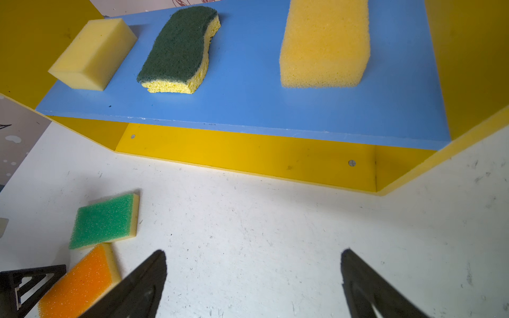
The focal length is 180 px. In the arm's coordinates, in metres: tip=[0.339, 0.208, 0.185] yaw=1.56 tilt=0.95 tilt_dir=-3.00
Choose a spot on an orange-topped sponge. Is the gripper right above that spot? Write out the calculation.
Orange-topped sponge: at (80, 288)
Going straight down, the gripper lands at: (279, 254)
Error right in the image ≈ -0.305 m
Error up in the image ≈ -0.041 m
Image right, in the arm's axes = (cos(yaw), sin(yaw)) = (cos(1.56), sin(1.56)) = (0.011, 1.000)
Image up, in the arm's axes = (-sin(yaw), cos(yaw)) = (-1.000, 0.011)
Move = error right × image right + error up × image up = -0.305 × (0.011, 1.000) + (-0.041) × (-1.000, 0.011) = (0.038, -0.305) m
New position = tip + move = (0.339, 0.208) + (0.038, -0.305) = (0.377, -0.097) m
Distance to move = √(0.038² + (-0.305)²) = 0.307 m
Lined up (within 0.02 m)? 0.307 ≥ 0.02, so no
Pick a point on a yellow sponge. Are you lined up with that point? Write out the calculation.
Yellow sponge: at (324, 57)
Going straight down, the gripper lands at: (279, 254)
Error right in the image ≈ 0.060 m
Error up in the image ≈ 0.132 m
Image right, in the arm's axes = (cos(yaw), sin(yaw)) = (cos(1.56), sin(1.56)) = (0.011, 1.000)
Image up, in the arm's axes = (-sin(yaw), cos(yaw)) = (-1.000, 0.011)
Move = error right × image right + error up × image up = 0.060 × (0.011, 1.000) + 0.132 × (-1.000, 0.011) = (-0.131, 0.061) m
New position = tip + move = (0.339, 0.208) + (-0.131, 0.061) = (0.208, 0.269) m
Distance to move = √((-0.131)² + 0.061²) = 0.145 m
Lined up (within 0.02 m)? 0.145 ≥ 0.02, so no
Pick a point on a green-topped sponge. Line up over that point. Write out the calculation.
Green-topped sponge: at (106, 221)
Going straight down, the gripper lands at: (279, 254)
Error right in the image ≈ -0.292 m
Error up in the image ≈ 0.050 m
Image right, in the arm's axes = (cos(yaw), sin(yaw)) = (cos(1.56), sin(1.56)) = (0.011, 1.000)
Image up, in the arm's axes = (-sin(yaw), cos(yaw)) = (-1.000, 0.011)
Move = error right × image right + error up × image up = -0.292 × (0.011, 1.000) + 0.050 × (-1.000, 0.011) = (-0.053, -0.291) m
New position = tip + move = (0.339, 0.208) + (-0.053, -0.291) = (0.286, -0.083) m
Distance to move = √((-0.053)² + (-0.291)²) = 0.296 m
Lined up already (within 0.02 m)? 0.296 ≥ 0.02, so no
